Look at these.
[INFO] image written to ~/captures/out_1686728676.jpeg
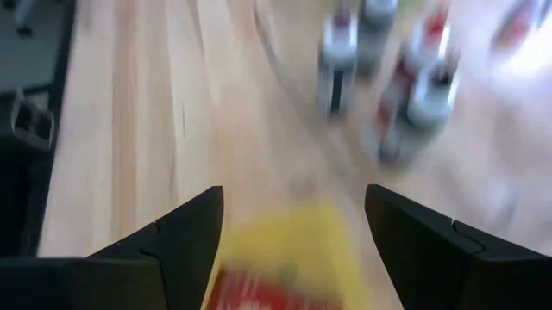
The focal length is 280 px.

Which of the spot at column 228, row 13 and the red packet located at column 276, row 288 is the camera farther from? I think the spot at column 228, row 13.
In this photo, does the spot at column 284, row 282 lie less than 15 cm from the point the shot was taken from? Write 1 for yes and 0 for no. 0
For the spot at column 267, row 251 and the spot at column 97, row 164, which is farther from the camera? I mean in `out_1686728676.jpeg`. The spot at column 97, row 164 is deeper.
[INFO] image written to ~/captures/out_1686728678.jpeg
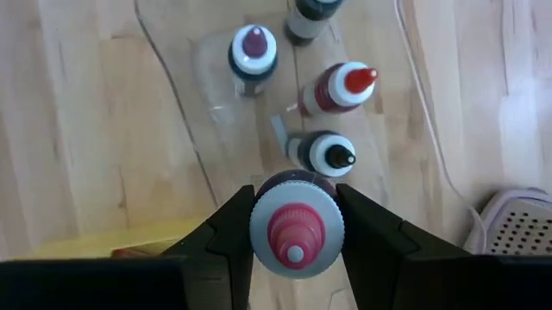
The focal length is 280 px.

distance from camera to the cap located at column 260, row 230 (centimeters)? 8 cm or so.
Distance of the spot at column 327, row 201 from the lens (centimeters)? 8 cm.
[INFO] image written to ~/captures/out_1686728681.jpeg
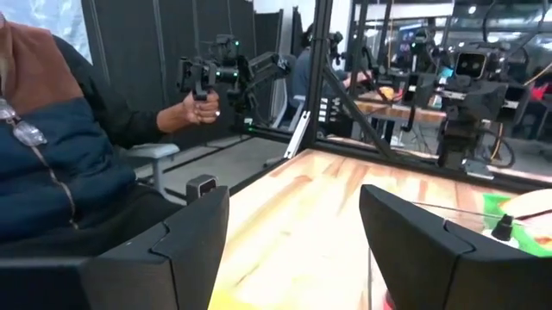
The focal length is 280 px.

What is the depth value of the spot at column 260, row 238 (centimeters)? 41 cm or so.
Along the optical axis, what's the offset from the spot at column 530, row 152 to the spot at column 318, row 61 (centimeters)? Just about -288 cm.
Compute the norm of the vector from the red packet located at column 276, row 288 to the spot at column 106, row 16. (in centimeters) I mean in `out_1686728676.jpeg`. Somewhere around 45 cm.
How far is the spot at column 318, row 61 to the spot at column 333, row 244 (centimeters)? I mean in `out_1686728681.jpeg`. Best guess: 50 cm.
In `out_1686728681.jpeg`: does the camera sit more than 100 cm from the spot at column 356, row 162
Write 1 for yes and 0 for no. 0
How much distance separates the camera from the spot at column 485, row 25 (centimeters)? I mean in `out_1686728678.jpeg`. The spot at column 485, row 25 sits about 30 cm away.
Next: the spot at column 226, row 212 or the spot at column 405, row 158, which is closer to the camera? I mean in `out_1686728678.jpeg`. The closer one is the spot at column 226, row 212.
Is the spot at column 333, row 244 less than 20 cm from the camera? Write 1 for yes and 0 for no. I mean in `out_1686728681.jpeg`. 0
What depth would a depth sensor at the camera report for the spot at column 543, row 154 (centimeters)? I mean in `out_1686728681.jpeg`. Approximately 358 cm.
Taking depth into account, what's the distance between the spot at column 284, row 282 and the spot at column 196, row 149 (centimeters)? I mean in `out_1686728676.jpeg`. Roughly 16 cm in a straight line.
